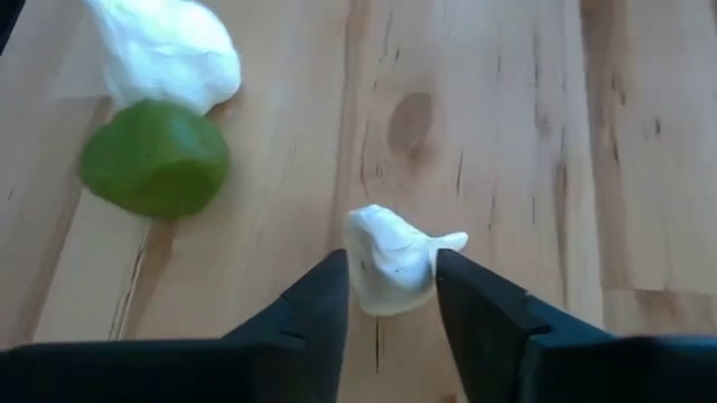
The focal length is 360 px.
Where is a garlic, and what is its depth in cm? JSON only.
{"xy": [392, 251], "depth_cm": 10.7}
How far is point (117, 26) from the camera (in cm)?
12.9
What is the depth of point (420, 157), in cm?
14.1
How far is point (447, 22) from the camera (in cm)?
15.7
